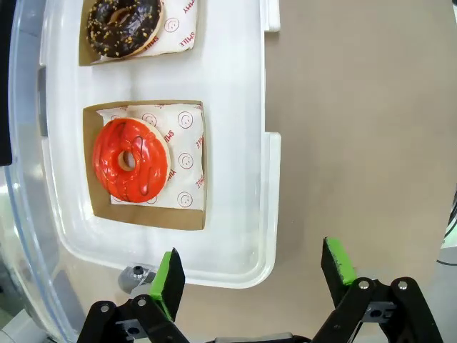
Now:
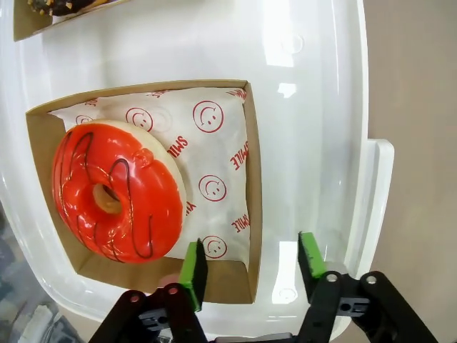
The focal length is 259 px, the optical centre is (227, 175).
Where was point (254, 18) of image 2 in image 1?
[211, 69]
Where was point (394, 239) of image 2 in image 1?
[303, 204]
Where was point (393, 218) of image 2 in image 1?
[299, 187]
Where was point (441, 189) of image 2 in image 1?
[336, 170]
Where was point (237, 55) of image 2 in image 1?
[202, 89]
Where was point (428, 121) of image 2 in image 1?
[318, 124]
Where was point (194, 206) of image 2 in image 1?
[175, 172]
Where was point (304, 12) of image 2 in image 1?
[237, 66]
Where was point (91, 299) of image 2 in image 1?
[96, 248]
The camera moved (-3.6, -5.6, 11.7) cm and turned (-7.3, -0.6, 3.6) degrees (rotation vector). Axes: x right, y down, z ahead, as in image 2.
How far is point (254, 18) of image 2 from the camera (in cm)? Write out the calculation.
Match in image 1: (211, 69)
Lens distortion: too large to triangulate
Estimated depth ≈ 11.7 cm
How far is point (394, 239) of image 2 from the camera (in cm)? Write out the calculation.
Match in image 1: (303, 204)
Lens distortion: too large to triangulate
Estimated depth ≈ 15.9 cm
